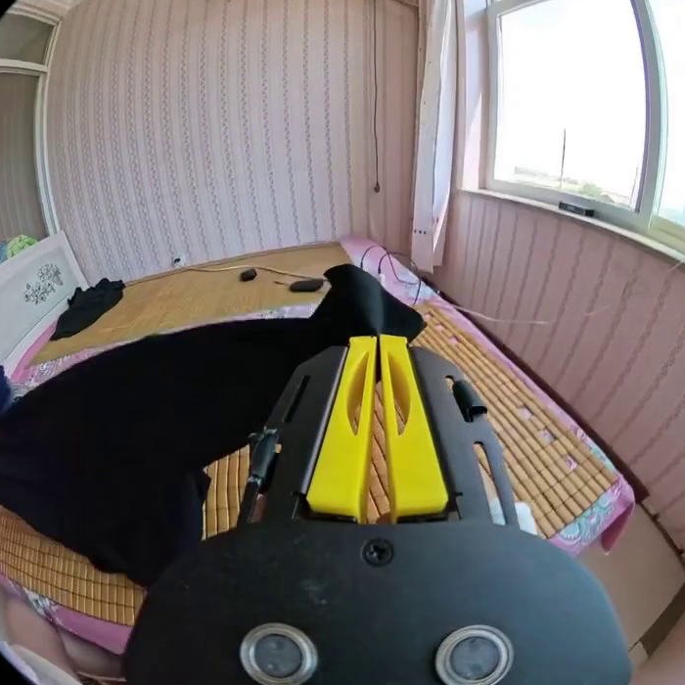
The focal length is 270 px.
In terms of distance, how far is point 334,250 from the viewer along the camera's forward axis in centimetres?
164.7

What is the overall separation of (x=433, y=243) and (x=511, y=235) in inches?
21.83

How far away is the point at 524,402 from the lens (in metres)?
0.558

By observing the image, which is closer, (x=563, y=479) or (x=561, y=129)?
(x=563, y=479)

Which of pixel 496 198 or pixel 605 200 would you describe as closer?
pixel 605 200

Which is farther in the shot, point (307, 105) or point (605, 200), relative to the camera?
point (307, 105)

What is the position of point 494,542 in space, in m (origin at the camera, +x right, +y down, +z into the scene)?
(0.029, 0.041, 0.041)

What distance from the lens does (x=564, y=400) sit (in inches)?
41.13

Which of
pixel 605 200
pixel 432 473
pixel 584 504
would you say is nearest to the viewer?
pixel 432 473

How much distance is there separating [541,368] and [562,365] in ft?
0.477

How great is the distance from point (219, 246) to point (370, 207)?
1085mm

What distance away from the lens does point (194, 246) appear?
1.695 meters

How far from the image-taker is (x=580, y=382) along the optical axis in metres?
0.928

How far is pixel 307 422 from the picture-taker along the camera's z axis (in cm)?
7.9

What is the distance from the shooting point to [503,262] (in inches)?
51.09

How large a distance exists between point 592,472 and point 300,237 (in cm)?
193.9

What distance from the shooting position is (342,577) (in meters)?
0.041

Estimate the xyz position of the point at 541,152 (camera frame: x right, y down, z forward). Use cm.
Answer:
(100.2, -100.0, 97.0)

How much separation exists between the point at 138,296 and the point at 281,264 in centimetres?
89.9

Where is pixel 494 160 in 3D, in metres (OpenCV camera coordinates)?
(0.902, -1.123, 1.293)

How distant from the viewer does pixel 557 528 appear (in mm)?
316

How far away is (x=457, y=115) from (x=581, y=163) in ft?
2.711

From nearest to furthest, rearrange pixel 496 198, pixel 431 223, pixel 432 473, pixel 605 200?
1. pixel 432 473
2. pixel 605 200
3. pixel 496 198
4. pixel 431 223
